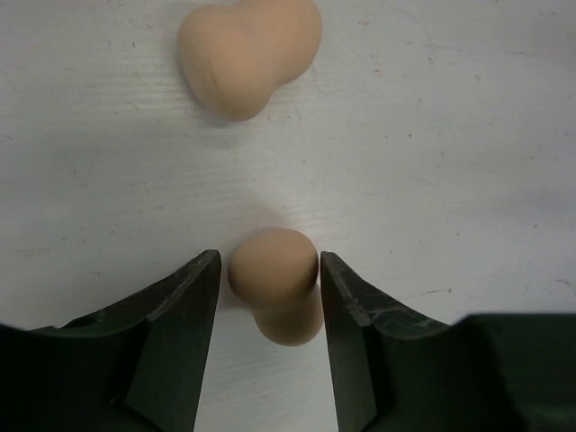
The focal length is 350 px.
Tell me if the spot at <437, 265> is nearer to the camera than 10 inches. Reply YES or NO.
YES
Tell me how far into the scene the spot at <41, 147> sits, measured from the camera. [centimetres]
13.0
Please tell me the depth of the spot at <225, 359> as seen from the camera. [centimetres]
17.4
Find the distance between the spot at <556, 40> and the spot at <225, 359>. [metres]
0.249
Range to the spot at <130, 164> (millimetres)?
141
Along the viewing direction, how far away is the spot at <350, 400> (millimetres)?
82
